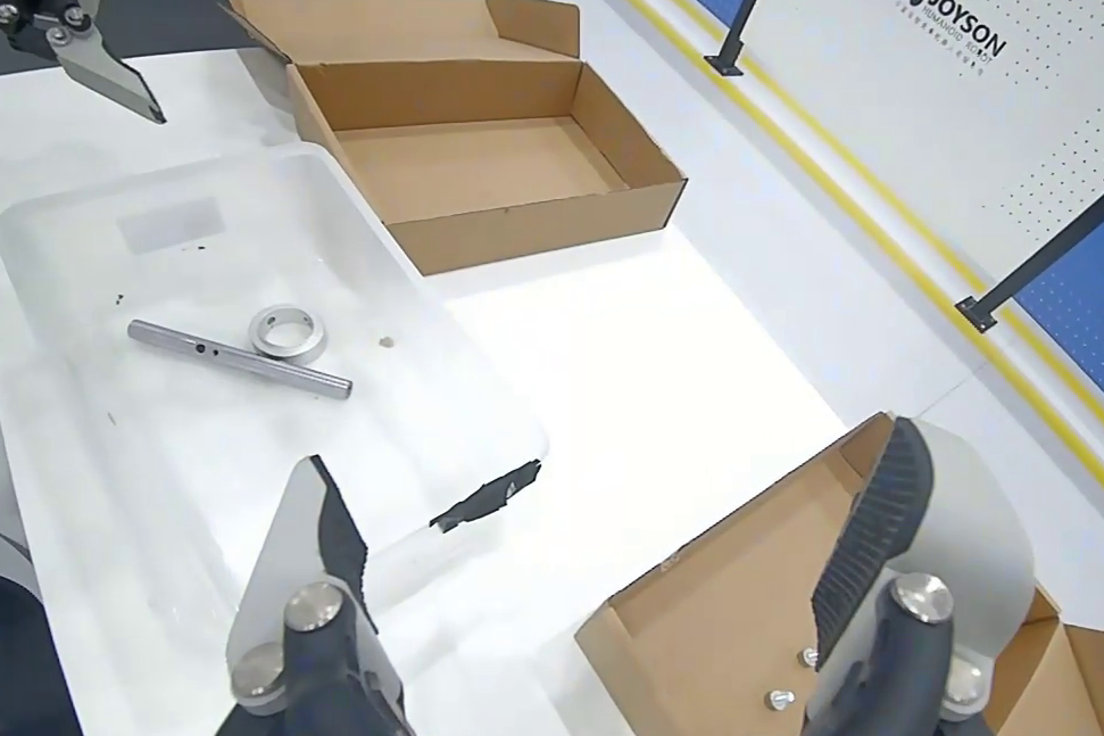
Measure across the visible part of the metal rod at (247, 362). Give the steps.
Real size ≈ 15.0 cm
Endpoints: (127, 328), (350, 392)
Size in pixels = √((350 − 127)² + (392 − 328)²) = 232 px
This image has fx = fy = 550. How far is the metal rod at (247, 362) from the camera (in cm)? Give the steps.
Depth = focal length × real size / size in pixels = 550 × 15.0 / 232 = 35.6 cm
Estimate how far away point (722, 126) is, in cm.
194.5
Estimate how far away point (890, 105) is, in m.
1.787
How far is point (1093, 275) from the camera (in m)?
1.554
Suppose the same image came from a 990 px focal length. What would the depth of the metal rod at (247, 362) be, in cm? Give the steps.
Depth = focal length × real size / size in pixels = 990 × 15.0 / 232 = 64.0 cm
